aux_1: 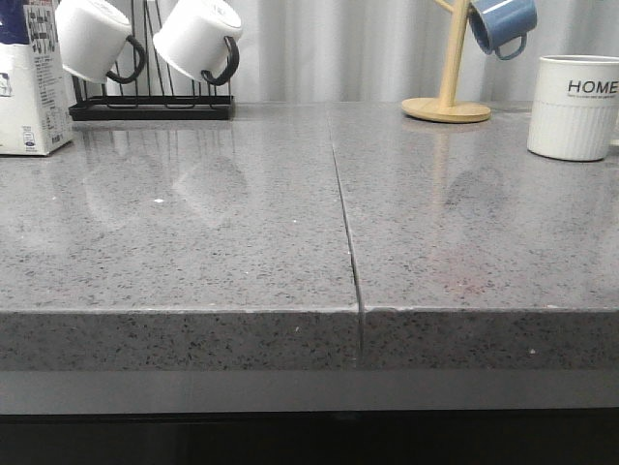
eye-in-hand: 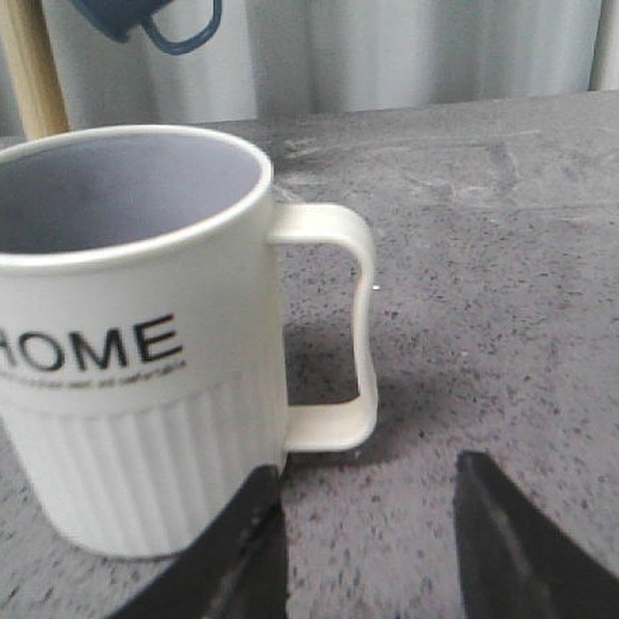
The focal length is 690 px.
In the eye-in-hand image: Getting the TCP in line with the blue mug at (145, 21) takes 0.105m to the left and 0.088m up.
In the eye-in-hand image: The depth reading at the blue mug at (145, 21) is 0.328m.
